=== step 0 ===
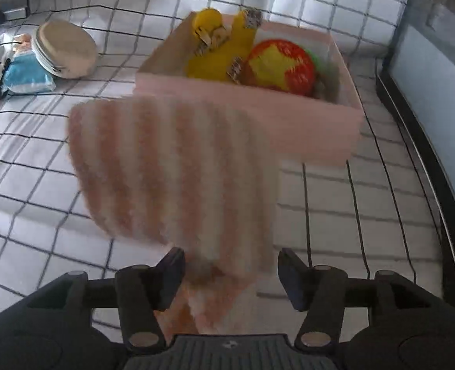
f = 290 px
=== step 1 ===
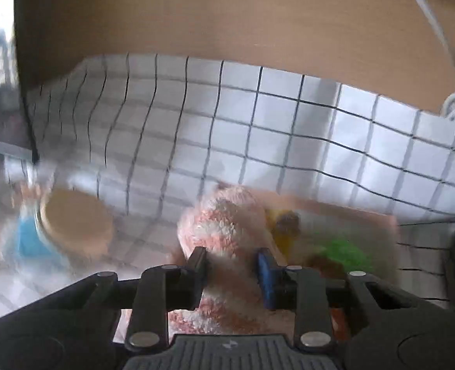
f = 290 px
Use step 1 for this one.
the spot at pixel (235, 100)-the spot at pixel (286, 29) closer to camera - the spot at pixel (286, 29)
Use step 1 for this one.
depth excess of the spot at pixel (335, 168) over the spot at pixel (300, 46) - 44 mm
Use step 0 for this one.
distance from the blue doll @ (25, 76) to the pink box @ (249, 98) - 289 mm
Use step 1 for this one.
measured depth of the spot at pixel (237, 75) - 318 mm
